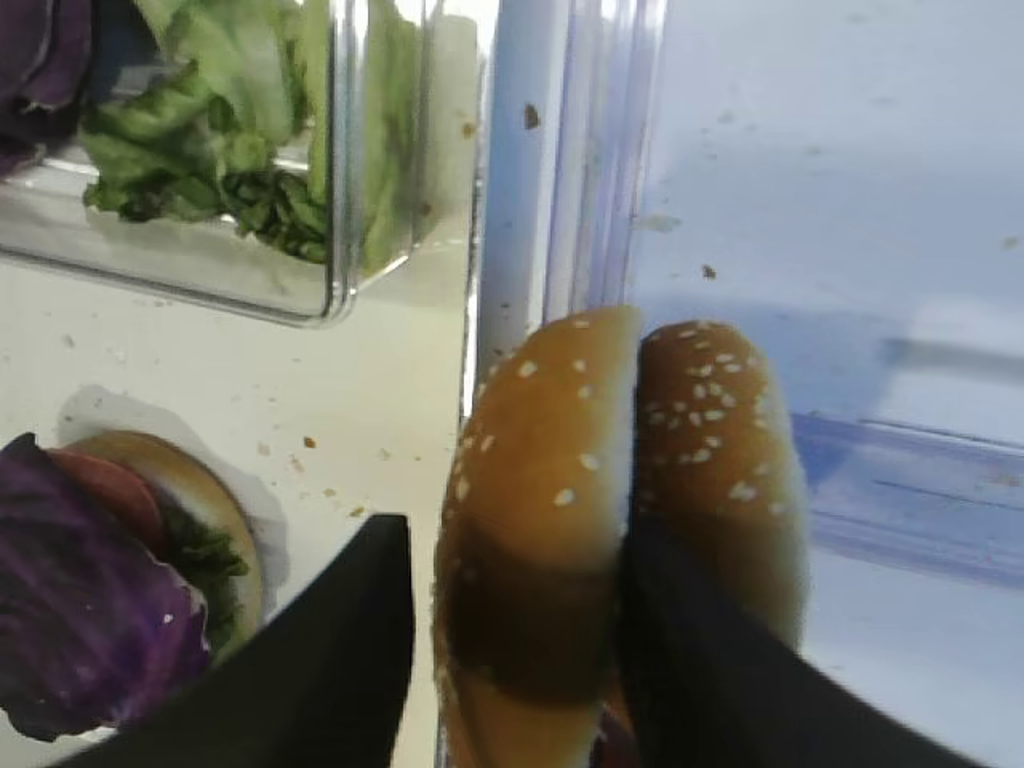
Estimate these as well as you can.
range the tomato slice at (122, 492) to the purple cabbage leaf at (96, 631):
4.0cm.
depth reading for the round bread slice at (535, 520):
10.8cm.
